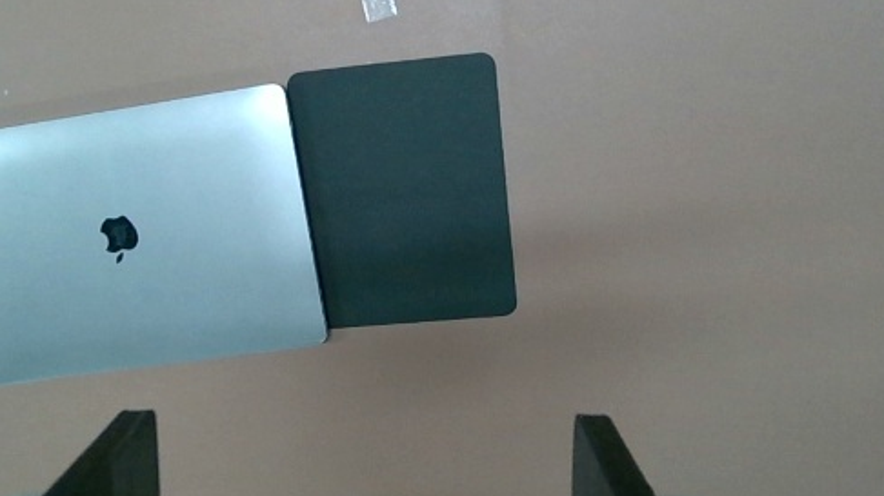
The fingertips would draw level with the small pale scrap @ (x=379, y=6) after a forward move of 388 millimetres.
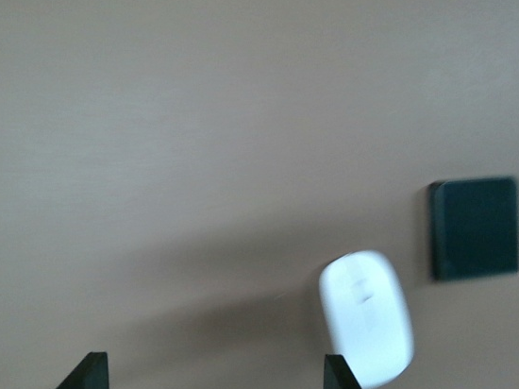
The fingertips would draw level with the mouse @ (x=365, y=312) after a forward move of 83 millimetres.
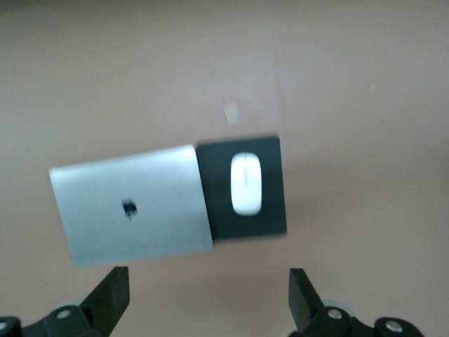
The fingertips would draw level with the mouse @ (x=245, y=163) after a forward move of 370 millimetres.
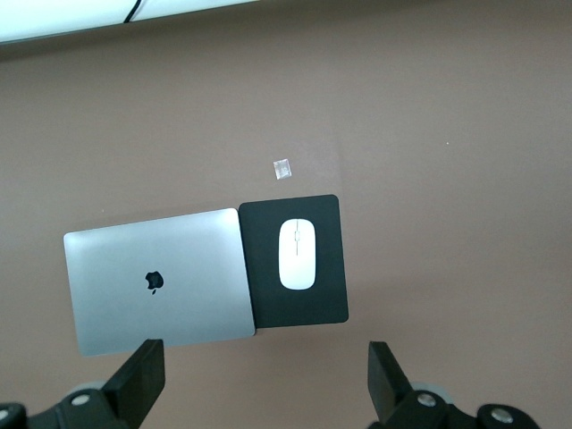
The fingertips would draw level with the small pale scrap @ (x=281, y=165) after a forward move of 406 millimetres.
